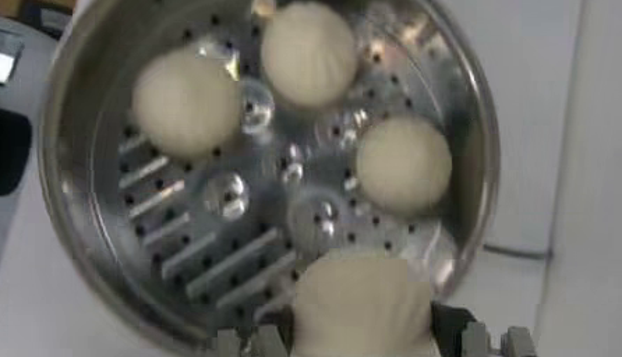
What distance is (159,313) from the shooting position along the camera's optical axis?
1.067 ft

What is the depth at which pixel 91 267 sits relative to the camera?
276 millimetres

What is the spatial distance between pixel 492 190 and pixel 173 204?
235mm

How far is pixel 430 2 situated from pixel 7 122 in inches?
36.35

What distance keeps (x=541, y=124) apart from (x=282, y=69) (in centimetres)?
37.5

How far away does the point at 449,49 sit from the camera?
33.8 cm

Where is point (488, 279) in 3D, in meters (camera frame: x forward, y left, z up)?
(0.520, -0.210, -0.119)

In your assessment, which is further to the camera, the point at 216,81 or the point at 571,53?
the point at 571,53

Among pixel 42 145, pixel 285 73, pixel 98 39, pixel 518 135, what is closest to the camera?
pixel 42 145

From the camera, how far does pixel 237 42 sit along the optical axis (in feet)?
1.25

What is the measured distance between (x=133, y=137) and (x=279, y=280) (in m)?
0.16

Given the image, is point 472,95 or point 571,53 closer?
point 472,95

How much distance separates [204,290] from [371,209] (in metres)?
0.15

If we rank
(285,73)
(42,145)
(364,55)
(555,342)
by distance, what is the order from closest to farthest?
(42,145)
(285,73)
(364,55)
(555,342)

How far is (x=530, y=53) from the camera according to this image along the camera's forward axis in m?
0.57

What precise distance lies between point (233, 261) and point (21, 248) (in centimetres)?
26.3

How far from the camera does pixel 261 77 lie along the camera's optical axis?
38.1cm

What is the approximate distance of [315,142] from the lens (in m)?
0.38

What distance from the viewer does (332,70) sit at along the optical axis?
347mm

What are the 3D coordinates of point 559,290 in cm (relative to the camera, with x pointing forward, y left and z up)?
(51.1, -29.3, -13.1)

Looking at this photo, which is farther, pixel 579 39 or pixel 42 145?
pixel 579 39

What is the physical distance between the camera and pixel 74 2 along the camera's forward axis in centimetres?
126.5

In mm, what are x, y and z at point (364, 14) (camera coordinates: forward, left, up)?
(383, -45, 133)
